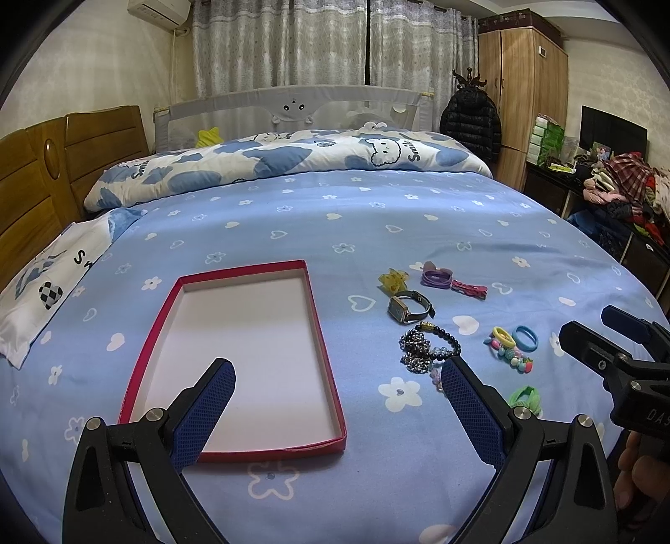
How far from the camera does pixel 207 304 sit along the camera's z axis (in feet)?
1.12

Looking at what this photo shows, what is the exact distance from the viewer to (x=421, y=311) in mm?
330

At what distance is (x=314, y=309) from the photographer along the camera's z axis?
30.7cm

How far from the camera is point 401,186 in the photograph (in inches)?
31.55

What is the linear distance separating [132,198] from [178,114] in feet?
2.65

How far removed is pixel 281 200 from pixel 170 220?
33.3 cm

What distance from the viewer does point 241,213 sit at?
2.032 feet

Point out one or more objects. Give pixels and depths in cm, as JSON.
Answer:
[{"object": "red-rimmed tray", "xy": [323, 348], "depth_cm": 26.0}]

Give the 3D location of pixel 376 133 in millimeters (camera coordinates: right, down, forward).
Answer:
(201, -771, 1134)

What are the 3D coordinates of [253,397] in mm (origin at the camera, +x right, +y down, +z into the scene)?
(-79, 104, 224)

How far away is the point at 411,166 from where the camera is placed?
103.9 centimetres

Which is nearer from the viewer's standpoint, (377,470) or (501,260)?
(377,470)

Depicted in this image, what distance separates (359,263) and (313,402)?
0.26 metres

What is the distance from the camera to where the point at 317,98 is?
126.4 cm

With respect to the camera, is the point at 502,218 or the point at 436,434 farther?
the point at 502,218

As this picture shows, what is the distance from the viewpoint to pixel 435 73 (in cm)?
167.6

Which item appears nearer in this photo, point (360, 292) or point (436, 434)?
point (436, 434)

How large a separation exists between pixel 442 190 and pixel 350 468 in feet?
2.85
